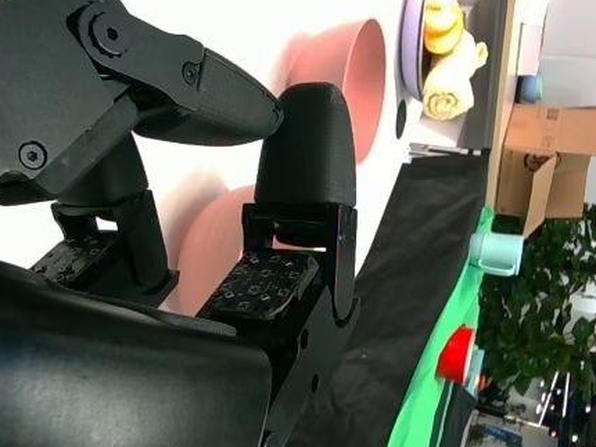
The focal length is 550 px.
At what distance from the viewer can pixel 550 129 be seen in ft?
5.999

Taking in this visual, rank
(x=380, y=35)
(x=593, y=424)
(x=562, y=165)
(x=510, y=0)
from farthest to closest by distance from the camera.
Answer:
(x=593, y=424) → (x=562, y=165) → (x=510, y=0) → (x=380, y=35)

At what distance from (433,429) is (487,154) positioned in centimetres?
53.6

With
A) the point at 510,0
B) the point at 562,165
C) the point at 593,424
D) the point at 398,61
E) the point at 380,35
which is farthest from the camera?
the point at 593,424

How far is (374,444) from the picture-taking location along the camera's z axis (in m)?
0.843

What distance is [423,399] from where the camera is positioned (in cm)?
91.4

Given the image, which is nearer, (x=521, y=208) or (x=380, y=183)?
(x=380, y=183)

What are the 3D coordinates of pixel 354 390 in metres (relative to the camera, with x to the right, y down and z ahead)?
(0.091, 0.274, 0.894)

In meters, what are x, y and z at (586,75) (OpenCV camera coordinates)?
(0.980, -0.503, 1.871)

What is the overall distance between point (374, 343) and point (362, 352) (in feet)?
0.083

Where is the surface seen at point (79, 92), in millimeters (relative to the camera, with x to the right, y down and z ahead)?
(-33, -20, 83)

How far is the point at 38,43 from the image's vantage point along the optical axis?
0.255 ft

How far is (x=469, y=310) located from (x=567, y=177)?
3.664 feet

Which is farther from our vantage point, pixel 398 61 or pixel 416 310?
pixel 416 310

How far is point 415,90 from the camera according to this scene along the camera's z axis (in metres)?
0.708

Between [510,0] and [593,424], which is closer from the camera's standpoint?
[510,0]

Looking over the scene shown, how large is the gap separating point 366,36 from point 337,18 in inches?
4.06

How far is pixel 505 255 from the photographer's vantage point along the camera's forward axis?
0.995 m

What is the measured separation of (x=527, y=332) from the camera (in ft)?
11.124

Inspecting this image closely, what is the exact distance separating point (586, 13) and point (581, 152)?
44.7 centimetres

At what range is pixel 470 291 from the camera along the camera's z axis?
102.2 centimetres

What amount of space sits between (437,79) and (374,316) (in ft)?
1.426

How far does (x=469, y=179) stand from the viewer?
1066 millimetres
